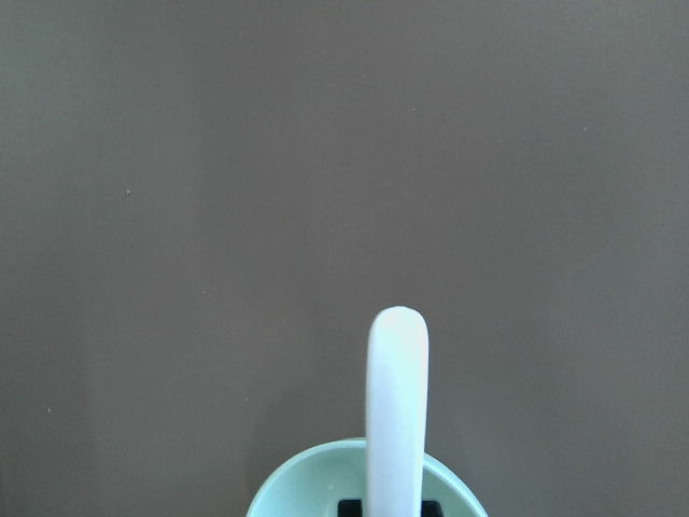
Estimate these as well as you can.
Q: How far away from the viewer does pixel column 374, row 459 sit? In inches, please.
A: 5 inches
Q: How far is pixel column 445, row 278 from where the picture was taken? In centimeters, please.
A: 28 centimeters
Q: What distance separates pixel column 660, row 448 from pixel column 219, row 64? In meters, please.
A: 0.34 meters
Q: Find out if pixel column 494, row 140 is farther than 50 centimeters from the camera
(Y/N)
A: N
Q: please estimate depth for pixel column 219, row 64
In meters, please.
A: 0.34 meters
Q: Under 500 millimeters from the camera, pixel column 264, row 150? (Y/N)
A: Y
